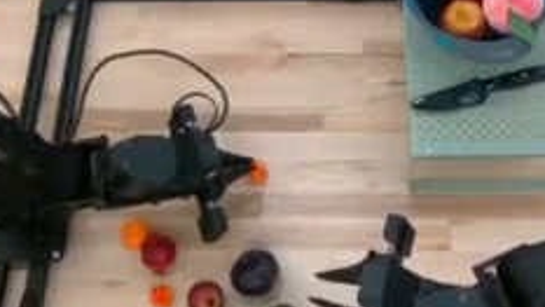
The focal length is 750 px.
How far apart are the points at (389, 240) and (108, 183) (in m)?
0.336
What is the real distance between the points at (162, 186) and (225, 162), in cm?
11.1
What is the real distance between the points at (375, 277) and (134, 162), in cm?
30.7
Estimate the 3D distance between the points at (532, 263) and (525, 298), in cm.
3.5
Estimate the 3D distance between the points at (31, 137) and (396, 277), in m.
0.421
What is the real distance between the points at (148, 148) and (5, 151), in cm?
15.3
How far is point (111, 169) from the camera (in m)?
0.858
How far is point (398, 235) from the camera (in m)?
0.808
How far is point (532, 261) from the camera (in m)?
0.727
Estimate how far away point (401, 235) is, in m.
0.809
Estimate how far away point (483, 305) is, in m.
0.670
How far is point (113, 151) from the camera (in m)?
0.838
